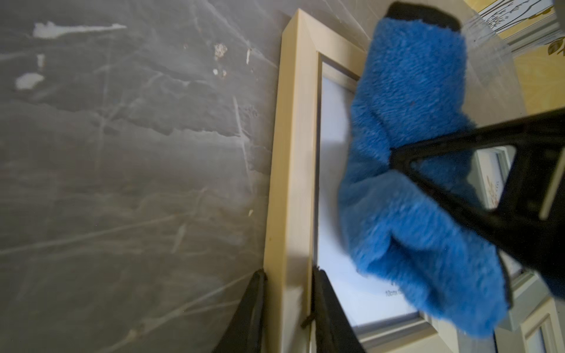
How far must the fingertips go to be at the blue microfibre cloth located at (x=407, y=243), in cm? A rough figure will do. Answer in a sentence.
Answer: From the fingertips, the distance to the blue microfibre cloth located at (x=407, y=243) comes to 6 cm.
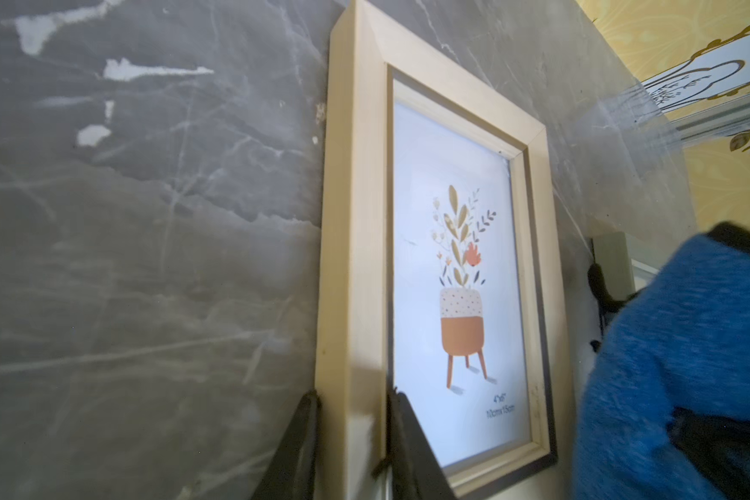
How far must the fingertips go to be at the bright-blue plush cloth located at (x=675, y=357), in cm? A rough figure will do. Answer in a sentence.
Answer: From the fingertips, the distance to the bright-blue plush cloth located at (x=675, y=357) comes to 14 cm.
